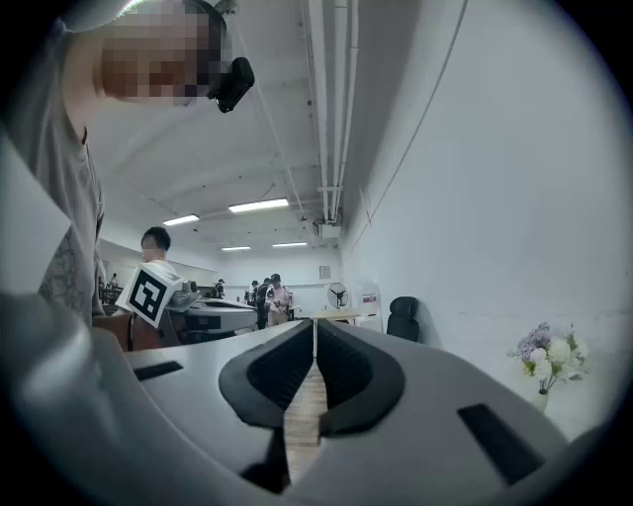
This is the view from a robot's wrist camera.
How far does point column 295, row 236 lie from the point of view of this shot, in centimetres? ~521.6cm
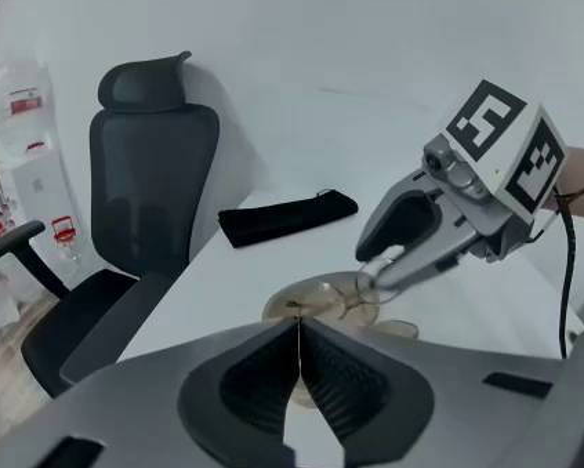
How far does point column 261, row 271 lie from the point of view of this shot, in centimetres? ~34.7cm
